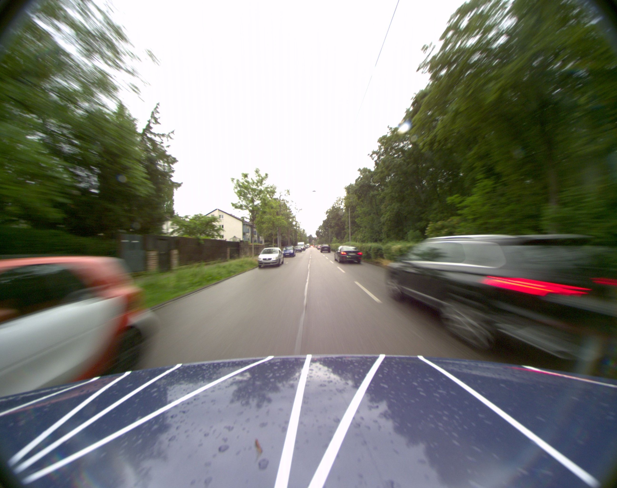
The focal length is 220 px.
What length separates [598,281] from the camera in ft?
6.18

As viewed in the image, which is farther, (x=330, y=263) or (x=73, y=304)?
(x=330, y=263)

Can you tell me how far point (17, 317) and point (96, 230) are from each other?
452 inches

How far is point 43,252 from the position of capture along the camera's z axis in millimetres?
7022

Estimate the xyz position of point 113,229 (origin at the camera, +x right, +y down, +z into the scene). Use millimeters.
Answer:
(-9578, -811, 10591)

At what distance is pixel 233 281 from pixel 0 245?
6.96 metres

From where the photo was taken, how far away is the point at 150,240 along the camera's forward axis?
11.5m

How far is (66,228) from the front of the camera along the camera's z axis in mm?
10006

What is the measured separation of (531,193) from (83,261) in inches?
900

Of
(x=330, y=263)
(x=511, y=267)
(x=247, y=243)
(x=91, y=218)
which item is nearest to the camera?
(x=511, y=267)

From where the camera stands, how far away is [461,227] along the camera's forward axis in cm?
1771

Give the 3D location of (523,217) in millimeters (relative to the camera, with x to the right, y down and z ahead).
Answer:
(12484, -1678, 12671)

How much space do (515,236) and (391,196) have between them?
49.2 ft

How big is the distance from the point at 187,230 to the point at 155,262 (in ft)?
38.5

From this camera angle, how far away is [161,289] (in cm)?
726

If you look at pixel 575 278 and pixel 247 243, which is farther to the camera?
pixel 247 243

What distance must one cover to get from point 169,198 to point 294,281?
67.3 ft

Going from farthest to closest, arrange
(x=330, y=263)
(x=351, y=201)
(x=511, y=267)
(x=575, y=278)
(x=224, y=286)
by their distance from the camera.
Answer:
(x=351, y=201), (x=330, y=263), (x=224, y=286), (x=511, y=267), (x=575, y=278)

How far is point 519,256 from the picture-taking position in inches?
100

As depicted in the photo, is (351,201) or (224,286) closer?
(224,286)

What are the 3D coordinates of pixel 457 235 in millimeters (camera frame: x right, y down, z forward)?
(12524, -938, 18314)

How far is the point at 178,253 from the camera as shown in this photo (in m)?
13.8

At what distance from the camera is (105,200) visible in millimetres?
9488
